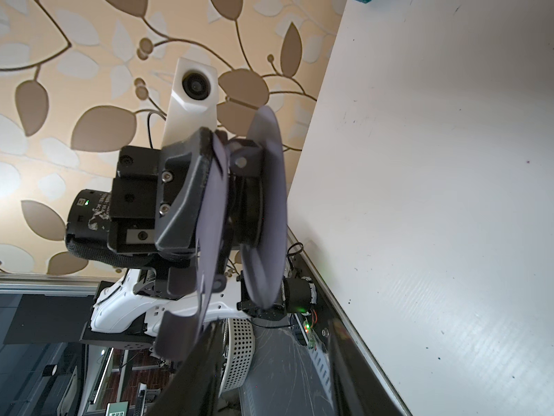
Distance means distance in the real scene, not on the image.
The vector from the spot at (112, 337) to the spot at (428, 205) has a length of 46.5 centimeters.
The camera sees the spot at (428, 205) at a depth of 29.2 centimeters.
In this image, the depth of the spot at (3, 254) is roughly 59.6 centimeters.
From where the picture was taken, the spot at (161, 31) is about 50.3 centimeters away.
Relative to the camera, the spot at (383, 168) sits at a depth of 36.5 centimeters.
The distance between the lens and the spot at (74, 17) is 45.5 centimeters.
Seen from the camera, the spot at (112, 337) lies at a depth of 33.7 centimeters.
